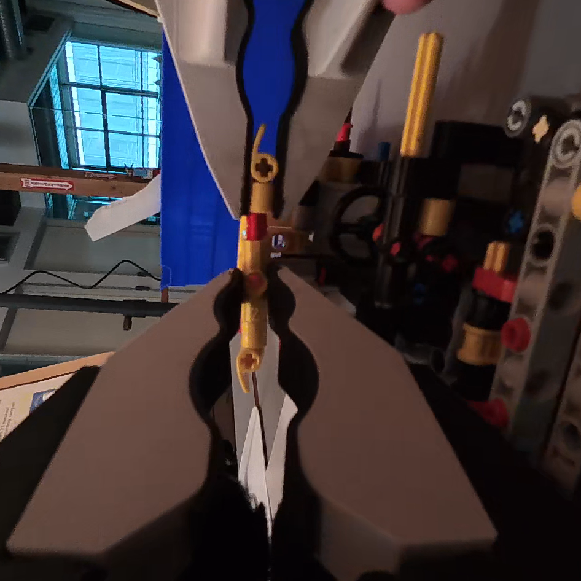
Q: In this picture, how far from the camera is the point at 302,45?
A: 13.0 cm.
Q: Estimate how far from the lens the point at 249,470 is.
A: 50.7 cm.
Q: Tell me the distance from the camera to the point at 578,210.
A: 7.8 cm.
